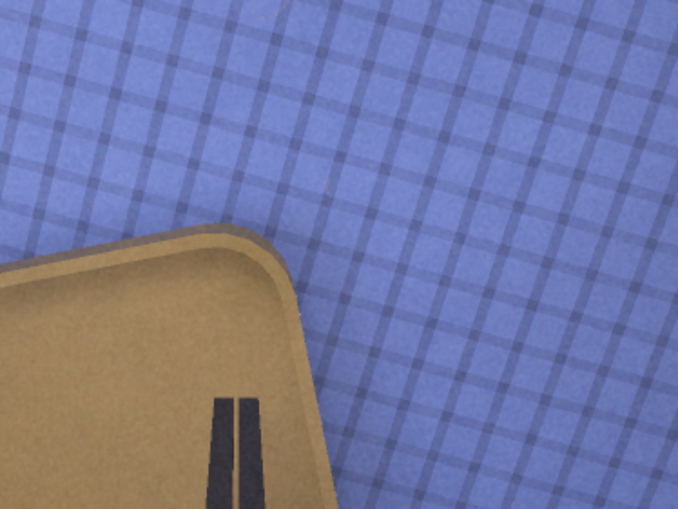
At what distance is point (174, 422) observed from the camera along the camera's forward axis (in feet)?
0.561

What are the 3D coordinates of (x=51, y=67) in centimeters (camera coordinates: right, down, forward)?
(-7.2, -4.7, 14.8)

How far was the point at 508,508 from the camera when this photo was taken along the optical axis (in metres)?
0.191

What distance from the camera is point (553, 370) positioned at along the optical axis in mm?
183

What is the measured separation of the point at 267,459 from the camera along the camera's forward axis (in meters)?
0.176

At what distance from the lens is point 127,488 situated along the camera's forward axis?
17.4 centimetres

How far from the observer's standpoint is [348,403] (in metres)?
0.179

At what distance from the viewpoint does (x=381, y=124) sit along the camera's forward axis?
0.532 feet

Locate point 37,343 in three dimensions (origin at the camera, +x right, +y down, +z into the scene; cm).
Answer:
(-8.0, 2.4, 16.1)

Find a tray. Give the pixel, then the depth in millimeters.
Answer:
(40, 439), 168 millimeters

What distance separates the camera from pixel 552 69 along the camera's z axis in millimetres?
164
